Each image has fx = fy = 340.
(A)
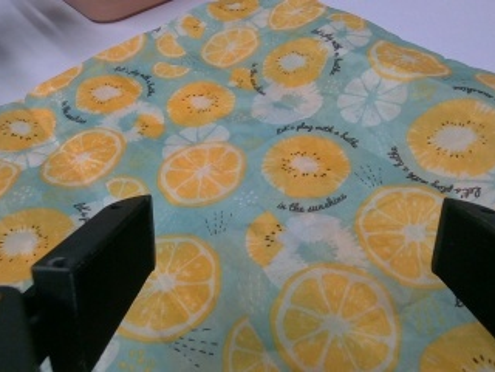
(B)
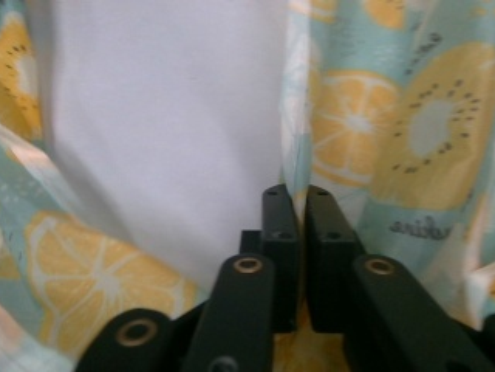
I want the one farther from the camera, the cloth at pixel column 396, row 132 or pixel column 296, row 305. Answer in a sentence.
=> It's the cloth at pixel column 396, row 132.
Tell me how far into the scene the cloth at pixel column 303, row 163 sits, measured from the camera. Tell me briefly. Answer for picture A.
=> Maybe 0.19 metres.
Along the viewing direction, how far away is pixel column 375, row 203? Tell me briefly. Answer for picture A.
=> About 0.17 metres from the camera.
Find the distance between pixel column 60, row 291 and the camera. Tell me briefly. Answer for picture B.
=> 0.09 metres from the camera.
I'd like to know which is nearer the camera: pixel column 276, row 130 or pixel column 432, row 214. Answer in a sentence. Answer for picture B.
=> It's pixel column 432, row 214.
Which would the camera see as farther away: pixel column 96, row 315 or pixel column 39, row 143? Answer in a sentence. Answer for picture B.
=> It would be pixel column 39, row 143.
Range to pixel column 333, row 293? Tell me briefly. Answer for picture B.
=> Around 0.07 metres.
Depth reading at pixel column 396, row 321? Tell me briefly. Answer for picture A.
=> Estimated at 0.13 metres.
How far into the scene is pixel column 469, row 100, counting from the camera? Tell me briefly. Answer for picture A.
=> Roughly 0.20 metres.
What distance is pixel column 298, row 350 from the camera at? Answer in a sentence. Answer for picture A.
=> The depth is 0.13 metres.
